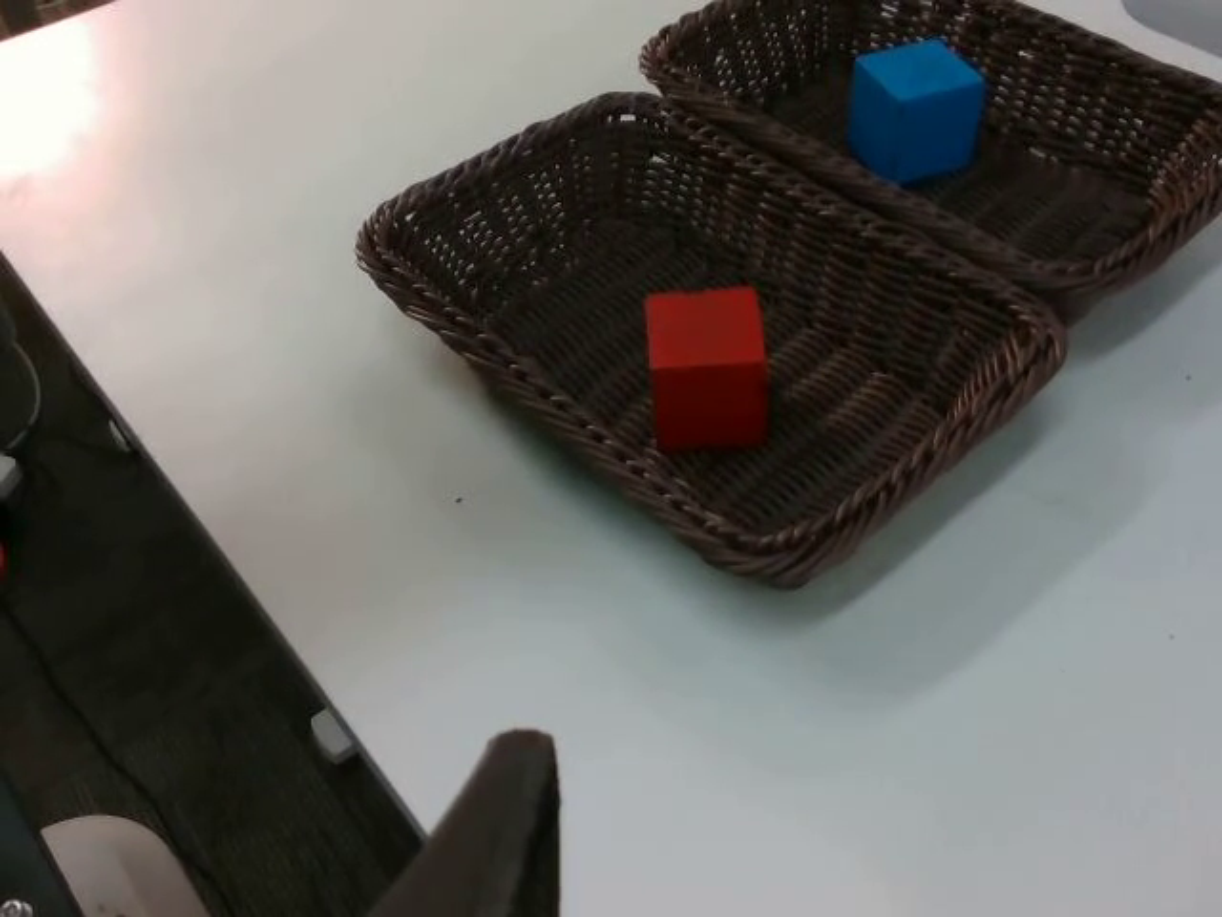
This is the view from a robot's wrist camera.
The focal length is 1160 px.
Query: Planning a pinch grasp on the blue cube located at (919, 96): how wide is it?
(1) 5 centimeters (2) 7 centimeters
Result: 2
